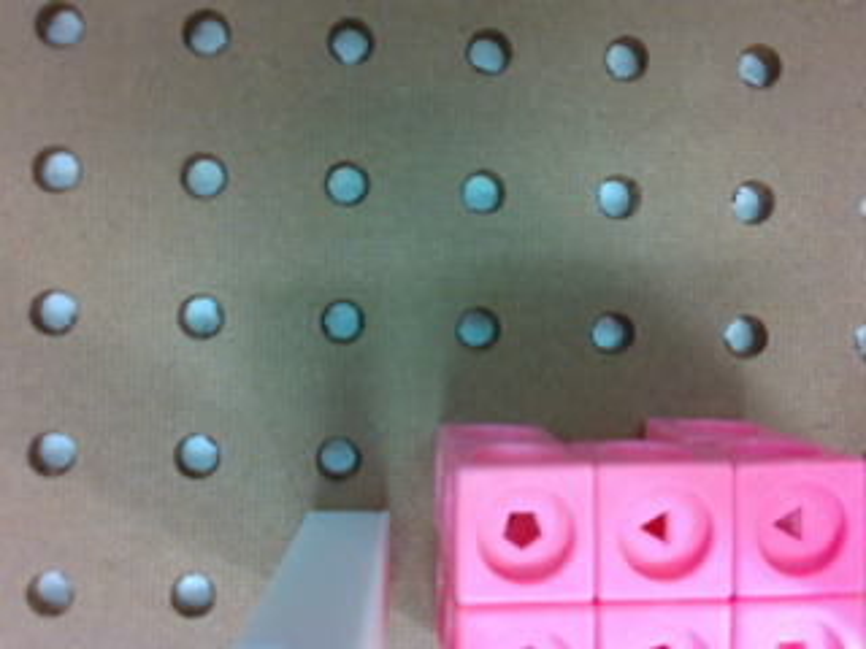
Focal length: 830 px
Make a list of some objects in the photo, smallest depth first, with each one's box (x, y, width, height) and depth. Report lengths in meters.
pink plastic block: [595, 600, 136, 49]; 0.118 m
pink plastic block: [438, 433, 157, 170]; 0.119 m
pink plastic block: [571, 441, 162, 159]; 0.120 m
pink plastic block: [644, 419, 168, 27]; 0.144 m

